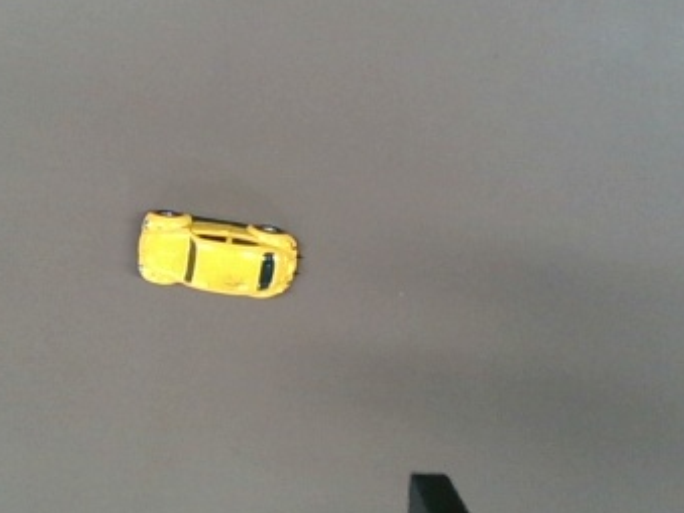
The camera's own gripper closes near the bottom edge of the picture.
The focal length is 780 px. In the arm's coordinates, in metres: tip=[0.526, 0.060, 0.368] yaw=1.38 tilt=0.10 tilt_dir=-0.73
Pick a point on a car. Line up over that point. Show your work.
Car: pixel (218, 257)
Spot straight below the gripper: (242, 183)
Error right in the image: about -0.015 m
Error up in the image: about -0.043 m
Image right, in the arm's axes = (cos(yaw), sin(yaw)) = (cos(1.38), sin(1.38)) = (0.190, 0.982)
Image up, in the arm's axes = (-sin(yaw), cos(yaw)) = (-0.982, 0.190)
Move = error right * image right + error up * image up = -0.015 * (0.190, 0.982) + (-0.043) * (-0.982, 0.190) = (0.039, -0.023) m
Target = tip + move = (0.526, 0.060) + (0.039, -0.023) = (0.565, 0.037) m
Length of the move = sqrt(0.039^2 + (-0.023)^2) = 0.045 m
Lined up before the move (within 0.02 m)? 0.045 >= 0.02, so no
